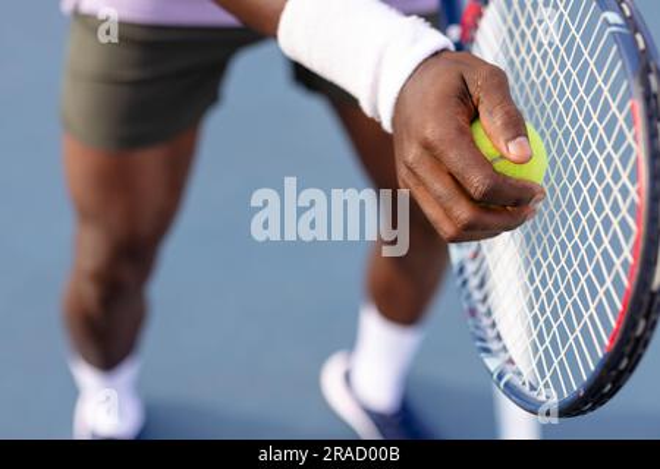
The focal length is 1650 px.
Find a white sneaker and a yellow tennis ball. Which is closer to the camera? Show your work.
White sneaker: at (361, 412), depth ≈ 222.6 cm
Yellow tennis ball: at (512, 167), depth ≈ 156.8 cm
Depths: 156.8 < 222.6
Closer to the camera: yellow tennis ball
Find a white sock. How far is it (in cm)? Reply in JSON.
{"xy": [382, 359], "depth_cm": 219.5}
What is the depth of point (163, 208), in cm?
196.7
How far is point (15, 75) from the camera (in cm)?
265.8
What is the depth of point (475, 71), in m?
1.53
